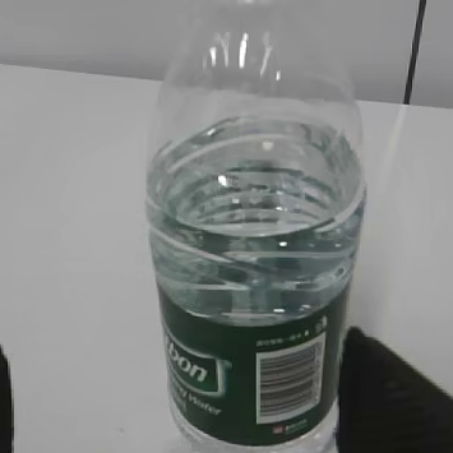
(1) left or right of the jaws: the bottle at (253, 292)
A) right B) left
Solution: A
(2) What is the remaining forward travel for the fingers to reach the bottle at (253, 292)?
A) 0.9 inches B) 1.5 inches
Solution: B
